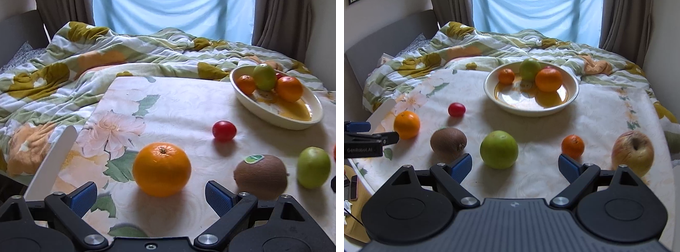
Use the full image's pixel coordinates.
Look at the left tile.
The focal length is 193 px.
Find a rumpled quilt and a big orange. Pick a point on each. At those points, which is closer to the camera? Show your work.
Rumpled quilt: pixel (47, 80), depth: about 78.1 cm
Big orange: pixel (162, 169), depth: about 17.0 cm
Compare the depths: 17.0 < 78.1
Closer: big orange
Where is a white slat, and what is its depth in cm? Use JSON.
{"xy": [51, 166], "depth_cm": 19.7}
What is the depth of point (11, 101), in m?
0.641
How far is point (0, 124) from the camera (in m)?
0.599
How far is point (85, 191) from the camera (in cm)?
12.0
